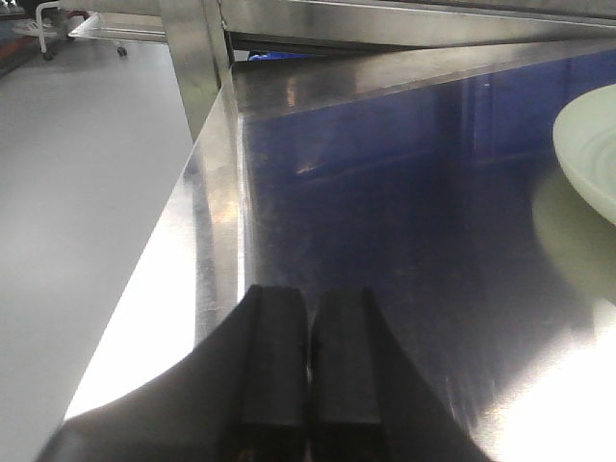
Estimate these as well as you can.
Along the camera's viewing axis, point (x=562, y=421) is 15.0 cm out.
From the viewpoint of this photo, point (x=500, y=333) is 19.4 cm away.
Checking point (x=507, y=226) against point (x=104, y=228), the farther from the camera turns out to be point (x=104, y=228).
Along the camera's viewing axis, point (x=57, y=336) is 134.6 cm out.
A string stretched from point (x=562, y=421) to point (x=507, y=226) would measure 13.5 cm.
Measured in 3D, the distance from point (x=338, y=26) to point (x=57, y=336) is 122.4 cm.
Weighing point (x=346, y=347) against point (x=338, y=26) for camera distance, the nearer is point (x=346, y=347).
